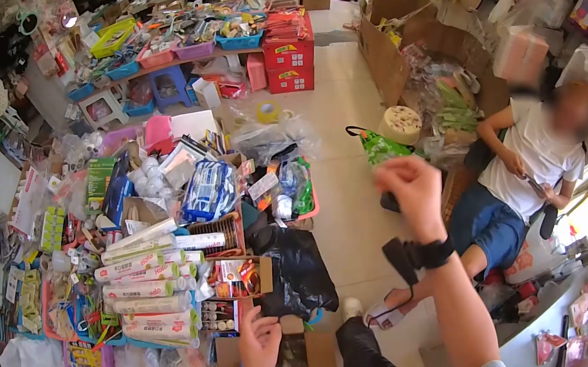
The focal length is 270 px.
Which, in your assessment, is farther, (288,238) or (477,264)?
(288,238)

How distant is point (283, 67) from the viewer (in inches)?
76.95

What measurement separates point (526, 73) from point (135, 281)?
1.837 m

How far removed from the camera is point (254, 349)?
1.209 ft

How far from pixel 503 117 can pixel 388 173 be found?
1098 millimetres

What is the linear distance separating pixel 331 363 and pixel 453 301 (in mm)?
863

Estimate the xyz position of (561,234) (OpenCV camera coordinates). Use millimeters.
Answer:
(1616, 287, 1026)

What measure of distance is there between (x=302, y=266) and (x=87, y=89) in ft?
7.740

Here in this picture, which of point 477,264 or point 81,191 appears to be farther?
point 81,191

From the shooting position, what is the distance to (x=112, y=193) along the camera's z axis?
84.1 centimetres

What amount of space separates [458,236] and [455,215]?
0.351ft

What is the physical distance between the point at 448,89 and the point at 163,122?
1797mm

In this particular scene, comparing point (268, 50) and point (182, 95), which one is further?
point (182, 95)

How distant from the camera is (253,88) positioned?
7.084 feet

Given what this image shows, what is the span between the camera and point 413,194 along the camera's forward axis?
323 millimetres

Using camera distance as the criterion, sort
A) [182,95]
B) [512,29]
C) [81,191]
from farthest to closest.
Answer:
[182,95]
[81,191]
[512,29]

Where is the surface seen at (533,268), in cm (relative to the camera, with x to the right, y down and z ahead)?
(132.7, 46.3, 101.8)

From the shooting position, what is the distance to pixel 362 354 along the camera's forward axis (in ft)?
2.262

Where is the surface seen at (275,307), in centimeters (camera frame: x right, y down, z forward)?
(-8.6, 50.0, 102.0)

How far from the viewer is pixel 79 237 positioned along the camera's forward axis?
101.2cm

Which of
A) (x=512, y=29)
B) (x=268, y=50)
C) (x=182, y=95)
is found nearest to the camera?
(x=512, y=29)

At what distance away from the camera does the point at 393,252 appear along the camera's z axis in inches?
13.51

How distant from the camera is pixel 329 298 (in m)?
1.122
